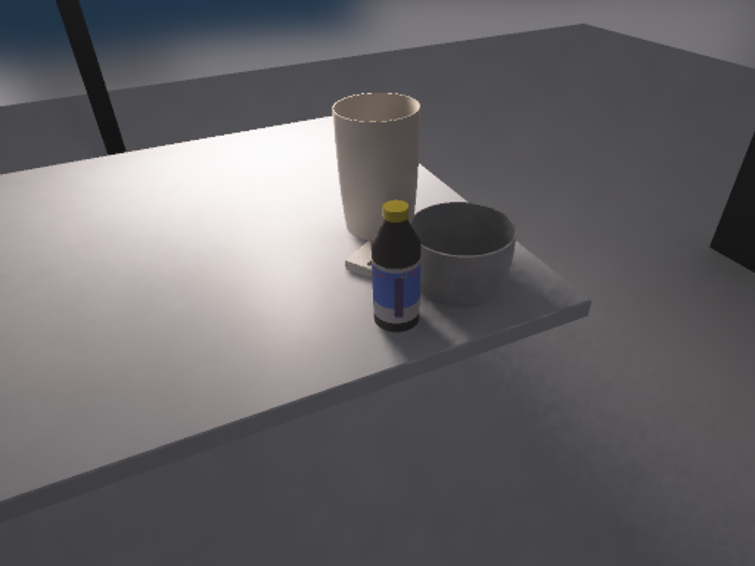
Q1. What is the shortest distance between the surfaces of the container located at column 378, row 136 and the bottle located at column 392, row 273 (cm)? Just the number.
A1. 15.4

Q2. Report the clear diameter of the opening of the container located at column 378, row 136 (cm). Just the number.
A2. 12.6

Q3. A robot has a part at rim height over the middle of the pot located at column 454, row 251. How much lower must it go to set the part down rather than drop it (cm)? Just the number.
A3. 8.3

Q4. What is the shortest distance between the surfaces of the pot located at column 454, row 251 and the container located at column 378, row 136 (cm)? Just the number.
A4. 6.7

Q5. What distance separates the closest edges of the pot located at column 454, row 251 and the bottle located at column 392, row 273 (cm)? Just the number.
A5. 1.7

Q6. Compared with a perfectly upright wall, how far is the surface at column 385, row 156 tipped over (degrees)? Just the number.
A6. 1

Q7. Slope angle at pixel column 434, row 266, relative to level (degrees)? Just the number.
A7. 88

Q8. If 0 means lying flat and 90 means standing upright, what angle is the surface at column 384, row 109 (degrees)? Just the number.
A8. 90

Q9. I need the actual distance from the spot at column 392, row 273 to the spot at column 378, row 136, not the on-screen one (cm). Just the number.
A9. 23.0

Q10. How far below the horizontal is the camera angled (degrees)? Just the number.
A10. 36

